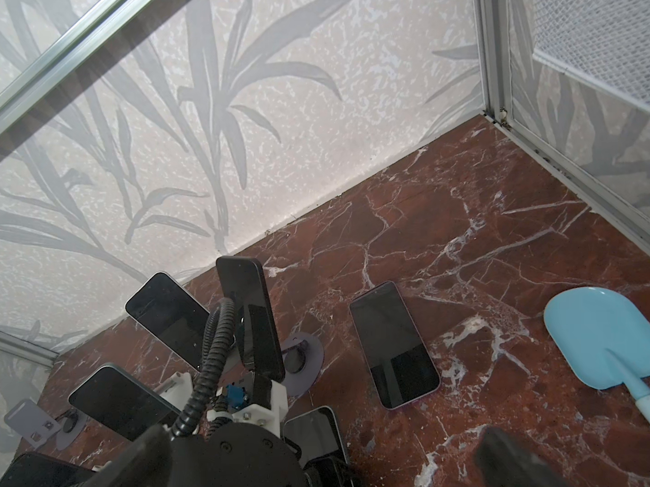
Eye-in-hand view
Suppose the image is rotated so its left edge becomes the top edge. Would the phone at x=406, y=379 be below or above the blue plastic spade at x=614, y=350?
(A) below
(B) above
(B)
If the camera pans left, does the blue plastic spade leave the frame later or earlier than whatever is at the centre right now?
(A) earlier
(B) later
(A)
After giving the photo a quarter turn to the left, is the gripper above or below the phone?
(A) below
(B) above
(A)
